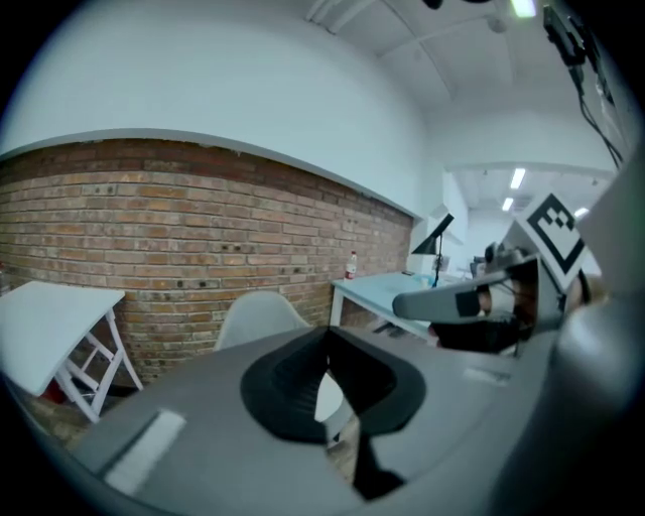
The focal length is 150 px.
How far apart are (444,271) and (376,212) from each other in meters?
1.740

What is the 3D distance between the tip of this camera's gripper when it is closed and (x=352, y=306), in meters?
1.256

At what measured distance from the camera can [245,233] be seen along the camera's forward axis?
704 millimetres

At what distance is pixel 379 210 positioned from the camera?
129.9 cm

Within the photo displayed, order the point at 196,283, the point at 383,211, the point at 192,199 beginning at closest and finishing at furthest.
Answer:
the point at 192,199, the point at 196,283, the point at 383,211

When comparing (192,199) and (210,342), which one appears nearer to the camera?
(192,199)

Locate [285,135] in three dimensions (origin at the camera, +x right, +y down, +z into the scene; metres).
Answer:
(-0.180, -0.556, 0.600)

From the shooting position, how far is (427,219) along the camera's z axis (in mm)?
1616

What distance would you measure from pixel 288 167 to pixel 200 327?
3.220ft

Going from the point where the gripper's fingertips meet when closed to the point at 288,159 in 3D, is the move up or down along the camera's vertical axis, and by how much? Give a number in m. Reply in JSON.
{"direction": "up", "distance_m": 0.512}

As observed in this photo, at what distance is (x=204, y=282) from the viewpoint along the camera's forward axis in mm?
615

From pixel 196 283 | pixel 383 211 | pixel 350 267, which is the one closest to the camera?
pixel 196 283

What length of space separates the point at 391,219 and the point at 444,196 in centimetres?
87.6

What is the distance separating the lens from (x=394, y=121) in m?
1.093

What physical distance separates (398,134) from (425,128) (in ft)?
3.490

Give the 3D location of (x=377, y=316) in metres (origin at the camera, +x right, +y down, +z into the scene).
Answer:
(0.592, 0.704, 1.564)

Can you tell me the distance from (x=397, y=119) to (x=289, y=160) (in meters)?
1.318

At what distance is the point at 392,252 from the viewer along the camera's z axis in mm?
1537

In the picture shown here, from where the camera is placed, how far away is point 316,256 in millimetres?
978

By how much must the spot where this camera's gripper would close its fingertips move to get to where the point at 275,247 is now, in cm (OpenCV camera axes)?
(-27.2, -8.7, 69.9)

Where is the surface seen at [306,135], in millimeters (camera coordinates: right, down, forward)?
(-87, -602, 659)

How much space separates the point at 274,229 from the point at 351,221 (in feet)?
1.888

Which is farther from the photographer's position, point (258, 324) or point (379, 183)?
point (379, 183)

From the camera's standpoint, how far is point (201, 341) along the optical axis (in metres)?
0.618

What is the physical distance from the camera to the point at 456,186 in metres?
2.662

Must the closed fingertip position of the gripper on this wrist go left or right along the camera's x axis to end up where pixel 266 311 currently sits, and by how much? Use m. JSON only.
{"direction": "left", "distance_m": 0.267}

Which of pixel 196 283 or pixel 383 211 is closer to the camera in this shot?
pixel 196 283
